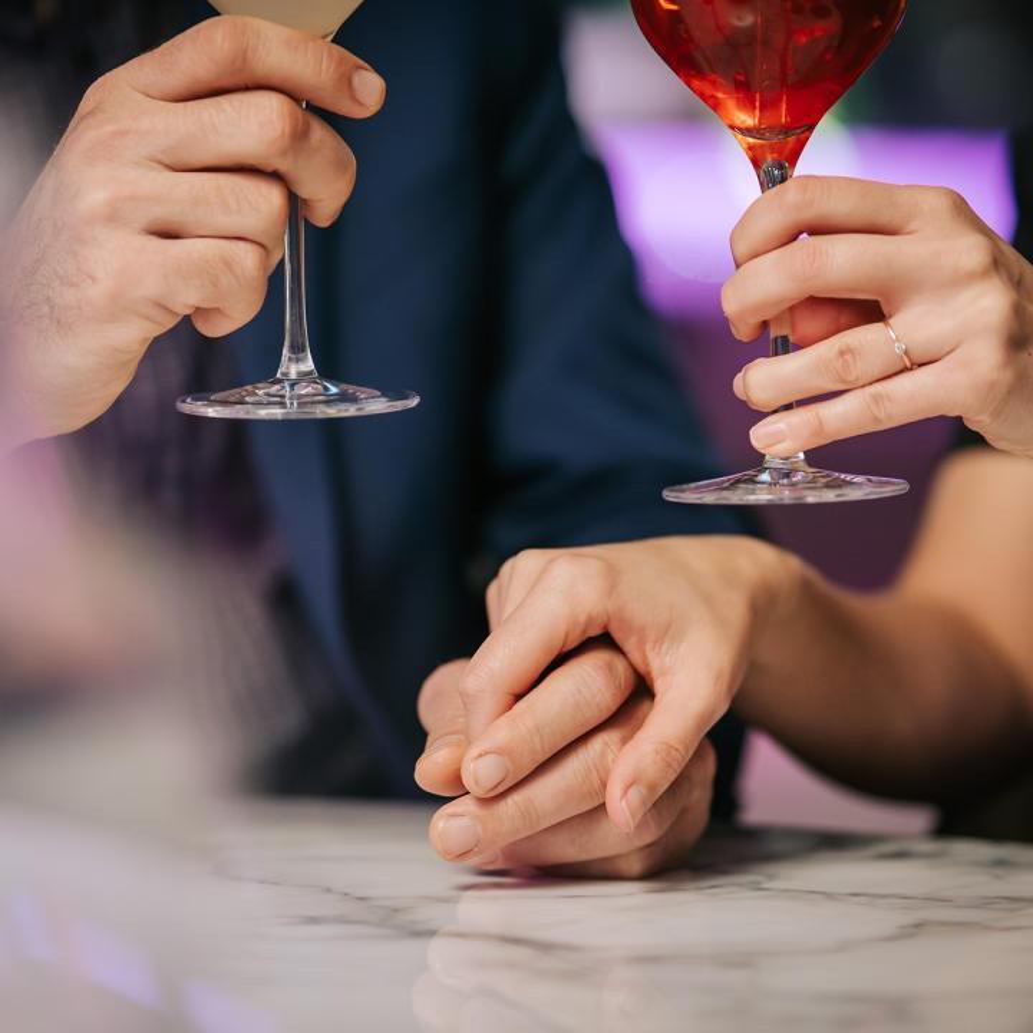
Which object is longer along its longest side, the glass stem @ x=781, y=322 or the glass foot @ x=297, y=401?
the glass stem
